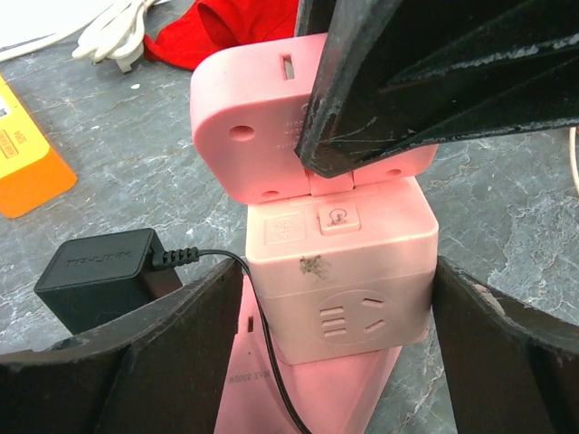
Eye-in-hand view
Would a sideways shift to the camera's left take the gripper toward or away from the adapter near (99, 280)? toward
If the gripper swept sideways toward the adapter, which of its sides, left or right, would the gripper reach first, as seen from the camera? right
If the image is covered over from the top downward, is the adapter hidden before the pink plastic socket block near (336, 386)? yes
Printing this photo line by line beginning at the top, would the pink plastic socket block near (336, 386) start printing later than the adapter? yes
